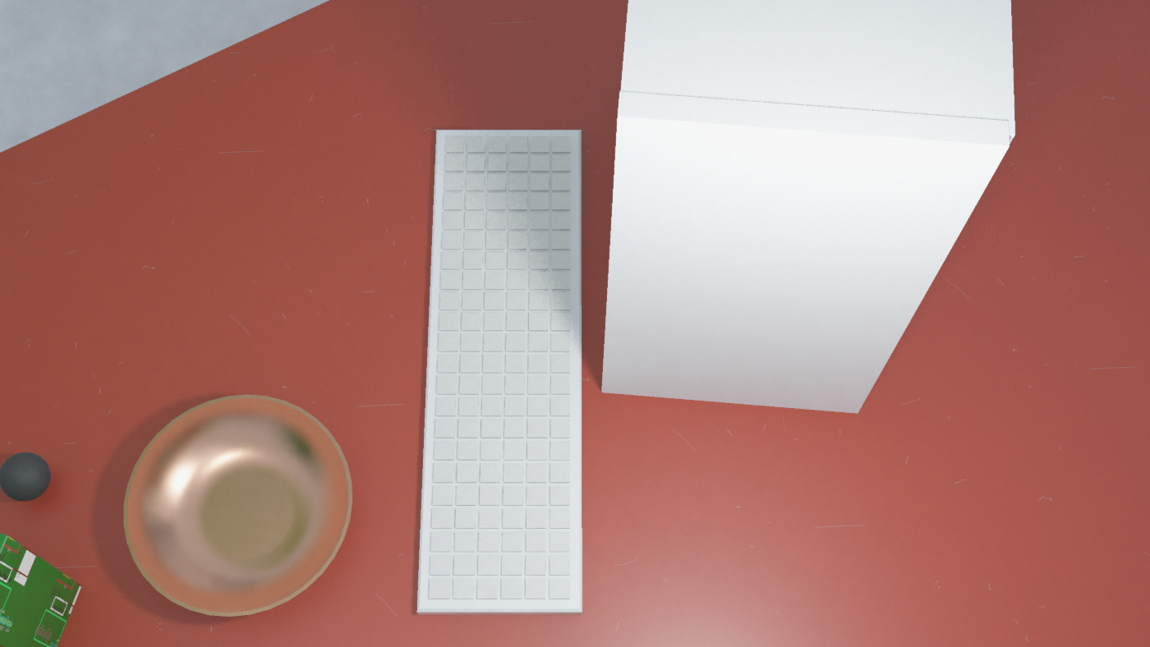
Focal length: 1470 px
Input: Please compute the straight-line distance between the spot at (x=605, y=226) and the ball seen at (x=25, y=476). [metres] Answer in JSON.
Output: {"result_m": 0.53}
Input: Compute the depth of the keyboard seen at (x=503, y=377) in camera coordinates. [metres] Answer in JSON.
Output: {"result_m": 1.23}
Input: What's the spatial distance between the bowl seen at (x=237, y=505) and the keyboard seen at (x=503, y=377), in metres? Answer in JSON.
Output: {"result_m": 0.24}
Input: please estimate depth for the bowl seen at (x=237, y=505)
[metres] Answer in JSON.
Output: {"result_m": 1.20}
